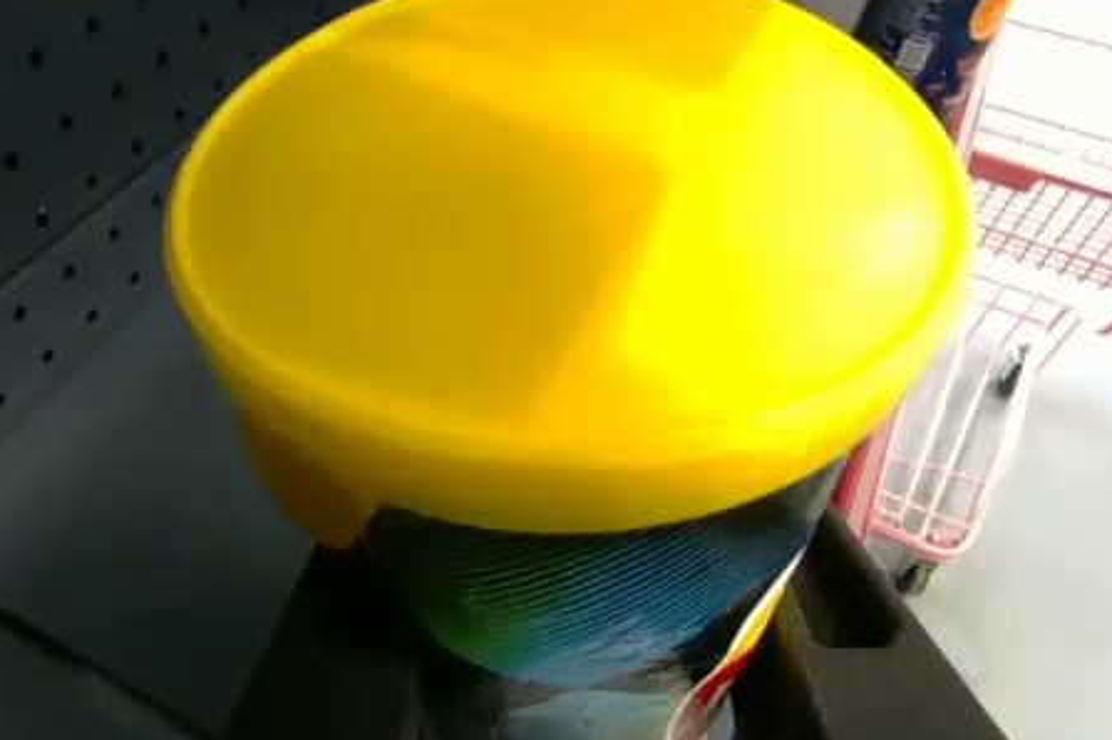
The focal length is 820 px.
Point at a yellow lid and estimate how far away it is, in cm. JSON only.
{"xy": [572, 217], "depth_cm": 6.4}
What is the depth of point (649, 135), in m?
0.069
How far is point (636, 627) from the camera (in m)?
0.069
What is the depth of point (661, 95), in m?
0.072
